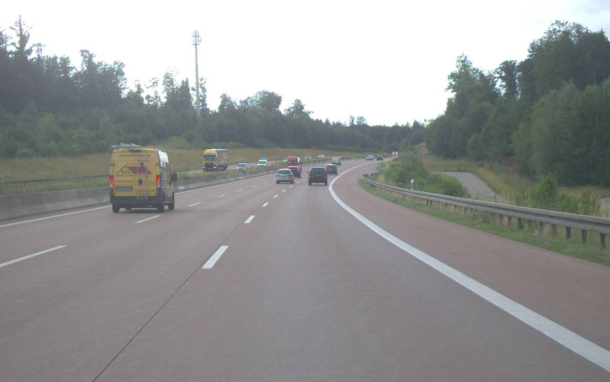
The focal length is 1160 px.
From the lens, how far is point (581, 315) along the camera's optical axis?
504 inches

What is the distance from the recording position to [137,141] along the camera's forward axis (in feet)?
142

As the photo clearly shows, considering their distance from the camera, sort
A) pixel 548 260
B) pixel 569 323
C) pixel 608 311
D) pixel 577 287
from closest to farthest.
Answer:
pixel 569 323 < pixel 608 311 < pixel 577 287 < pixel 548 260

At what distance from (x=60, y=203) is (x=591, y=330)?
1441 inches

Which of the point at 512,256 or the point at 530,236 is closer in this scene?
the point at 512,256

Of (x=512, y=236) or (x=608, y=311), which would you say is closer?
(x=608, y=311)

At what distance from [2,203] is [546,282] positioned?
24681 mm

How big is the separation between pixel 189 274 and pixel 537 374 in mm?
9657

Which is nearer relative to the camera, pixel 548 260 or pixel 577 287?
pixel 577 287

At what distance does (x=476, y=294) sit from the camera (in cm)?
1501

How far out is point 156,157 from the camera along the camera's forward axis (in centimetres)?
4295

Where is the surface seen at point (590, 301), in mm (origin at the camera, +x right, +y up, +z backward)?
(3492, -1342, -14141)

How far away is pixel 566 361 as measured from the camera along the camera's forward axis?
9.67 metres

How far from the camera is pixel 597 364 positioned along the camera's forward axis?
951cm

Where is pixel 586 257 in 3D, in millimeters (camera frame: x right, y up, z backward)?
(5289, -1244, -21732)

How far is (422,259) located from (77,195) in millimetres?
30686

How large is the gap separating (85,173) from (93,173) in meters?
5.33

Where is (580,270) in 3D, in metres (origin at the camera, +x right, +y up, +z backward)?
(4.49, -1.28, -18.86)

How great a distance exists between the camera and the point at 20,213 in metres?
39.1

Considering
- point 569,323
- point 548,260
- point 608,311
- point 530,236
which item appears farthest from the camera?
point 530,236

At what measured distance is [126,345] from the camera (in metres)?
10.4

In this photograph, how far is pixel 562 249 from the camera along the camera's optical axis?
2384 centimetres

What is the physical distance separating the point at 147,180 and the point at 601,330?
107 feet
